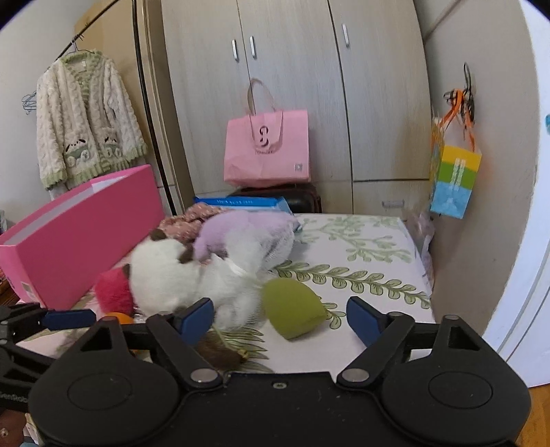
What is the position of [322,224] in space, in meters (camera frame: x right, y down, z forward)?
(0.061, -0.028, 0.351)

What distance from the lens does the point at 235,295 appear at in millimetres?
191

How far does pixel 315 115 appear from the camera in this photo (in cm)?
87.0

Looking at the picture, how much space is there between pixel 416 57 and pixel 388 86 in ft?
0.599

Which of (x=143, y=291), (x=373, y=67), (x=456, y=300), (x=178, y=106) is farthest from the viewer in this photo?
(x=178, y=106)

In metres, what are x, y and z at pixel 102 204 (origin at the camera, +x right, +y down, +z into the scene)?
(-0.247, -0.056, 0.296)

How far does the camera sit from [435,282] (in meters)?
0.876

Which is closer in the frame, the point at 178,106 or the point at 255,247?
the point at 255,247

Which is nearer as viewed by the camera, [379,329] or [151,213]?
[379,329]

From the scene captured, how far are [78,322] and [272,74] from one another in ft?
3.176

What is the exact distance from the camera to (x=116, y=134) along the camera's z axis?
0.961m

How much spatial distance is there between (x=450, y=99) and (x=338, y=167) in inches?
20.80

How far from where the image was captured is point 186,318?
10.7cm

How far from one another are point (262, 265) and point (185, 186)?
124.6cm

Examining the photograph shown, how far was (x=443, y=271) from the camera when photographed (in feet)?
2.583

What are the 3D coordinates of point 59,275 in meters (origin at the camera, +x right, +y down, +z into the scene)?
(-0.268, 0.039, 0.225)

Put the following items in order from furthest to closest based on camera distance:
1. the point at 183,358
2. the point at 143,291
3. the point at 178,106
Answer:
the point at 178,106 → the point at 143,291 → the point at 183,358

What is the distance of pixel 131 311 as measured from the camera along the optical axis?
0.218 metres

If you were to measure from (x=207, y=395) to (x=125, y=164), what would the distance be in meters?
1.280

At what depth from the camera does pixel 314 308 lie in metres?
0.175

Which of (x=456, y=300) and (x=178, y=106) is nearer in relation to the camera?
(x=456, y=300)

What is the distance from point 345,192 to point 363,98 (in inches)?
15.30

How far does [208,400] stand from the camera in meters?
0.048
